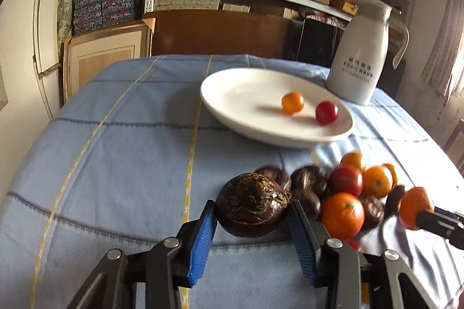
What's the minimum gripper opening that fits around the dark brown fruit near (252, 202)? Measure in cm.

about 4.0 cm

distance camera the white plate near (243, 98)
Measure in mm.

about 337 mm

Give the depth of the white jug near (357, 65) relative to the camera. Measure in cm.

about 40.0 cm

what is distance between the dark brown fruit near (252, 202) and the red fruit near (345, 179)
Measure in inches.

about 5.0 in

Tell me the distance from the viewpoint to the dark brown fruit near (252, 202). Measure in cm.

about 10.5 cm

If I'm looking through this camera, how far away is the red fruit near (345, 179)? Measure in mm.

about 188 mm

